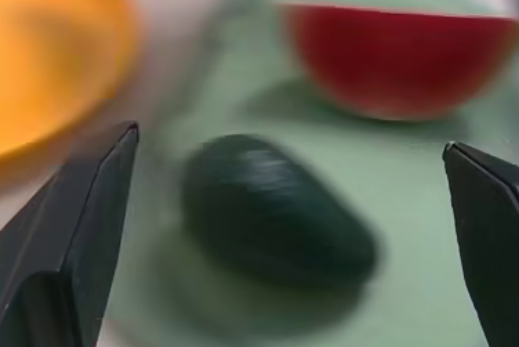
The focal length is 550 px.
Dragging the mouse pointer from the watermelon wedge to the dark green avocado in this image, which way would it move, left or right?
Left
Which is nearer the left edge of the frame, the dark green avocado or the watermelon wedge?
The dark green avocado
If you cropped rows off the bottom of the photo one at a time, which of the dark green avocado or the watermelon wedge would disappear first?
The dark green avocado
